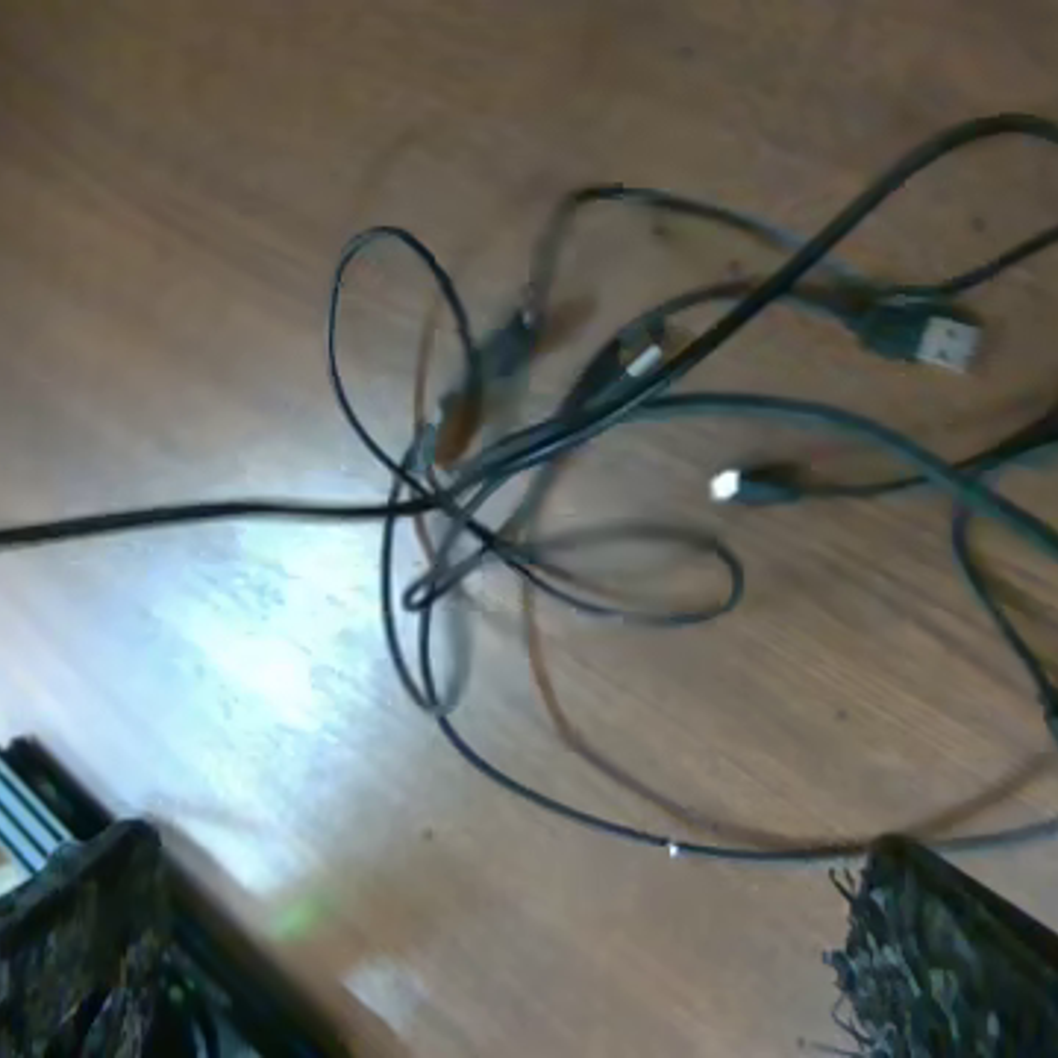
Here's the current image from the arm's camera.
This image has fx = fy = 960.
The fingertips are 22 cm off the table.
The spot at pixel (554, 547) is 0 cm above the table.
